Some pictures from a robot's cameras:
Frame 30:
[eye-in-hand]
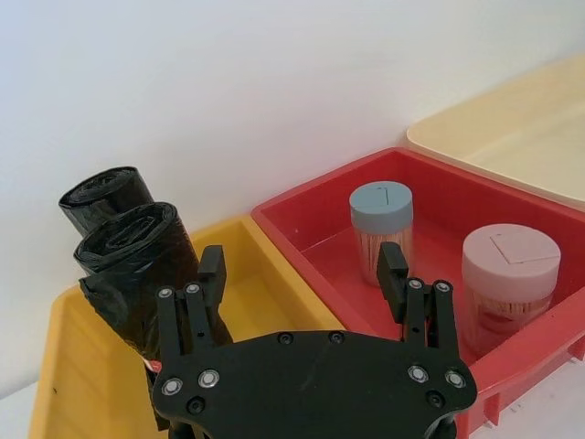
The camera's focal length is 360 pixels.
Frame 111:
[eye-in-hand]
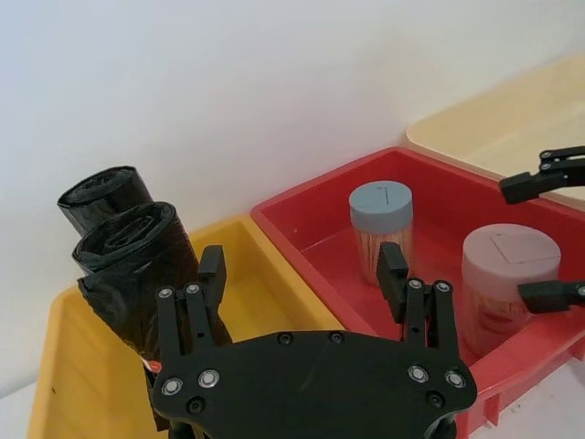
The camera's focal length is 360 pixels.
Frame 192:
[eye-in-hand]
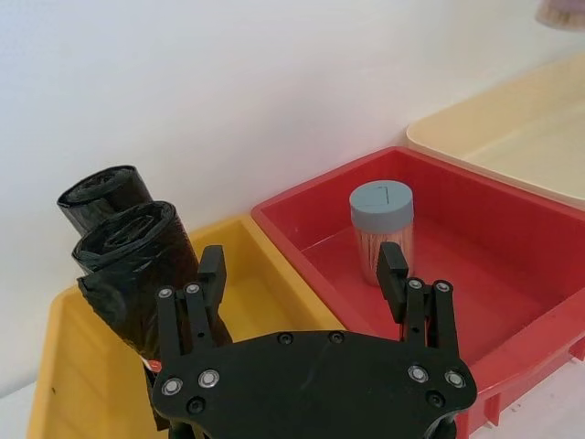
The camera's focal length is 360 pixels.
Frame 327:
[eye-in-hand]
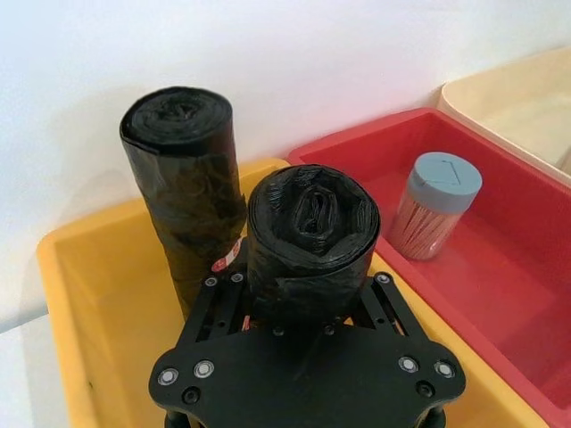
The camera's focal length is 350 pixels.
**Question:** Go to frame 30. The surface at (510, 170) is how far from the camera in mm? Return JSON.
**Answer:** {"result_mm": 459}

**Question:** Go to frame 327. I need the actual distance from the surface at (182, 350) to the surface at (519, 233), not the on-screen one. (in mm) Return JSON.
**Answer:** {"result_mm": 334}

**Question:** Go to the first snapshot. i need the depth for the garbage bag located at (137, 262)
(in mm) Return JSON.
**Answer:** {"result_mm": 156}

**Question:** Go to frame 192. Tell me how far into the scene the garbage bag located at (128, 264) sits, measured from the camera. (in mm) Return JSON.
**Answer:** {"result_mm": 153}

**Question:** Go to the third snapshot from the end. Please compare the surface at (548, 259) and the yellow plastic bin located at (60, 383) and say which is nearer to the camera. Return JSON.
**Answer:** {"result": "surface at (548, 259)"}

